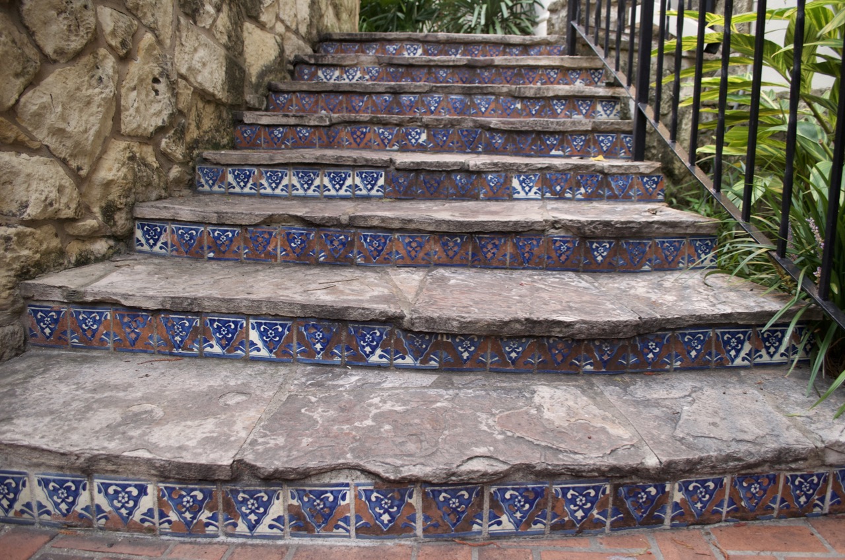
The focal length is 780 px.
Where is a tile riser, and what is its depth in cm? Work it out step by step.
Pixel: (399, 343)
Edge pixels: (26, 325), (807, 355)
Apparent span = sqrt((807 - 26)^2 + (355 - 325)^2) = 782 px
Actual span: about 181.5 cm
Depth = focal length * actual span / apparent span = 780 * 181.5 / 782 = 181.0 cm
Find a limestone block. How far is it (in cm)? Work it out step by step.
Pixel: (74, 109)
Edge pixels: (54, 153), (101, 48)
Apparent span = sqrt((101 - 54)^2 + (153 - 48)^2) = 115 px
Actual span: about 28.6 cm
Depth = focal length * actual span / apparent span = 780 * 28.6 / 115 = 194.0 cm
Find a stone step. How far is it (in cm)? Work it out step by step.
Pixel: (412, 315)
Edge pixels: (21, 291), (802, 327)
Apparent span = sqrt((802 - 21)^2 + (327 - 291)^2) = 782 px
Actual span: about 182.2 cm
Depth = focal length * actual span / apparent span = 780 * 182.2 / 782 = 181.7 cm
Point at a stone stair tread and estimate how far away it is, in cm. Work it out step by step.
Pixel: (423, 297)
Edge pixels: (21, 285), (808, 315)
Apparent span = sqrt((808 - 21)^2 + (315 - 285)^2) = 788 px
Actual span: about 188.0 cm
Depth = focal length * actual span / apparent span = 780 * 188.0 / 788 = 186.1 cm
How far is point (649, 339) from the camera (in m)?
1.81
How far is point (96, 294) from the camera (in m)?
1.82
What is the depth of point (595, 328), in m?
1.75
